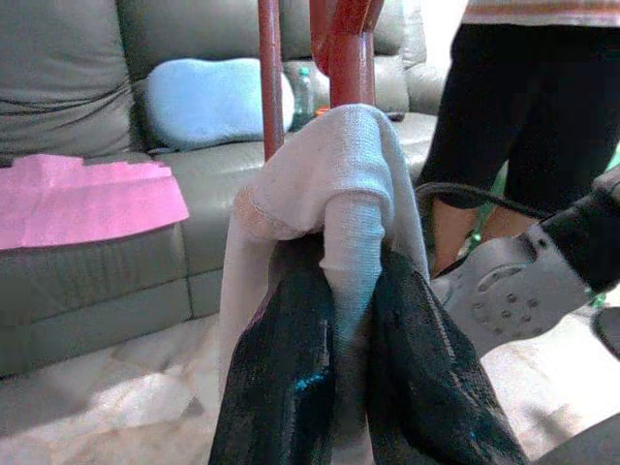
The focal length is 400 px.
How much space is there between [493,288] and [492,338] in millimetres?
39

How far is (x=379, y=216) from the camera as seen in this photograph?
0.243 feet

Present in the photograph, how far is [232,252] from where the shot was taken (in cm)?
10.4

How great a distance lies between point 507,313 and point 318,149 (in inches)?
8.50

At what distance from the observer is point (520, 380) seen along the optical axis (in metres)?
1.063

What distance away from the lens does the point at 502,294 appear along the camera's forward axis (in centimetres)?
23.7

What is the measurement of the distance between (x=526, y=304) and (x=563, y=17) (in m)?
0.731

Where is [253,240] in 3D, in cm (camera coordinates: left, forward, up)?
(1.4, 9.6, -0.2)

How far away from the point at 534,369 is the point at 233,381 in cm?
126.9

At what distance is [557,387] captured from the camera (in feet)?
3.443

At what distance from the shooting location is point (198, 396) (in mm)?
975

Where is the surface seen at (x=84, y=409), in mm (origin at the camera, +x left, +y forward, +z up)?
(545, 929, -423)

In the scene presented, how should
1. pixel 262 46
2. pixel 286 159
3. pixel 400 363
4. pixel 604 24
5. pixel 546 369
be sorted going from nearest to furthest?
pixel 400 363
pixel 286 159
pixel 262 46
pixel 604 24
pixel 546 369

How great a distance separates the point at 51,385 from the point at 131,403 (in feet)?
0.701

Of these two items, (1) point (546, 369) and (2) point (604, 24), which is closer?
(2) point (604, 24)

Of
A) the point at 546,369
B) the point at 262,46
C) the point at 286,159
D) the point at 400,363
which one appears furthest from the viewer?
the point at 546,369

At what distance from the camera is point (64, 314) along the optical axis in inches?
35.15

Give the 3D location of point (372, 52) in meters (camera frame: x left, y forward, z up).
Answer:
(-0.014, 0.089, 0.042)

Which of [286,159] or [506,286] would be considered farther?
[506,286]

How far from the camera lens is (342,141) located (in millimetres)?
74

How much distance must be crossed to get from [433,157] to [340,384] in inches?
39.65

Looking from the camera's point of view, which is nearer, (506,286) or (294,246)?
(294,246)

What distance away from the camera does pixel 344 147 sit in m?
0.074
